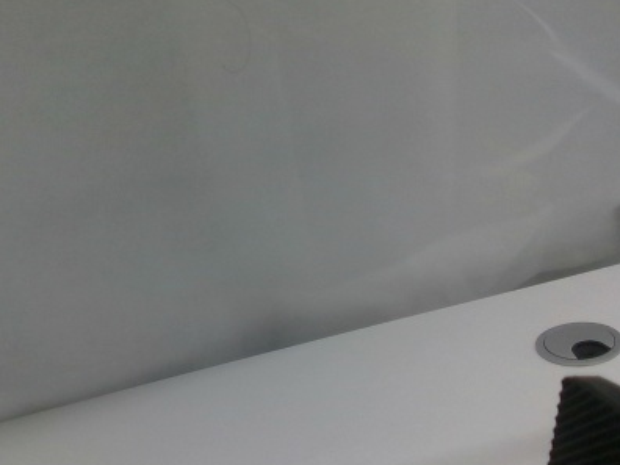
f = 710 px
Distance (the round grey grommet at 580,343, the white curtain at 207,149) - 31.2 centimeters
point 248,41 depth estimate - 55.0 centimeters
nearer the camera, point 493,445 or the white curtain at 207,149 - point 493,445
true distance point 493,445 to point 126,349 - 31.7 centimeters
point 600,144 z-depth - 65.4 centimeters
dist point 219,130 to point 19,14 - 17.3 centimeters
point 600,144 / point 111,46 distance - 42.5 centimeters
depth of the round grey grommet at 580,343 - 52.7 centimeters
